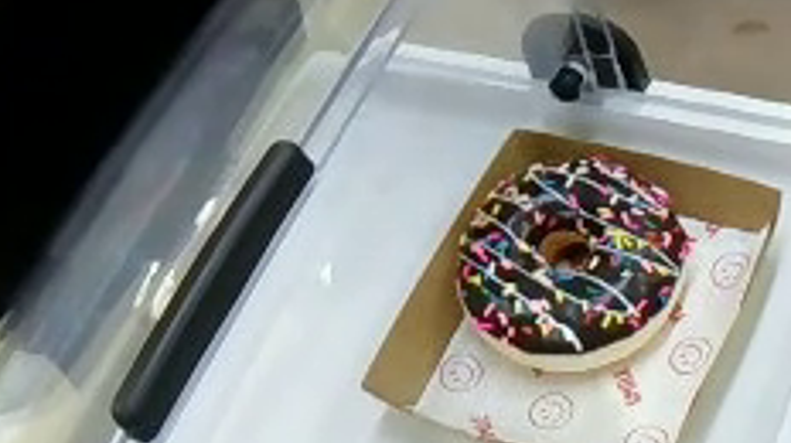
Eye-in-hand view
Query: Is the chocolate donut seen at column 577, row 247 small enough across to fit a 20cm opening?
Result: yes
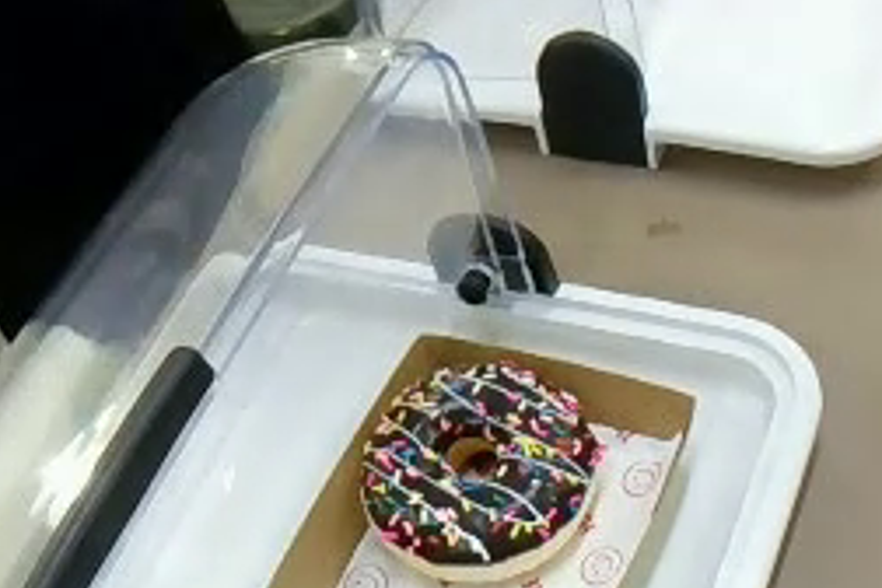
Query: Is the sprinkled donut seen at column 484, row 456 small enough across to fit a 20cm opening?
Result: yes
